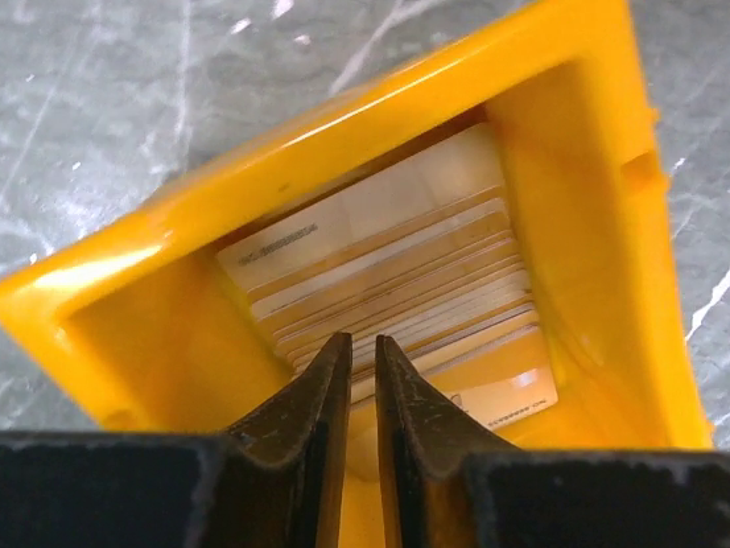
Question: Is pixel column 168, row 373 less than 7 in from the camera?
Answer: yes

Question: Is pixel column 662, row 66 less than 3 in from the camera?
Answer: no

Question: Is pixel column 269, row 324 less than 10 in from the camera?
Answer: yes

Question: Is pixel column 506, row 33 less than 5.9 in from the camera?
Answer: yes

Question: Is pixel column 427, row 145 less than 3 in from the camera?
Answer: no

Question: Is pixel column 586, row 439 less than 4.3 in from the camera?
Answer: no

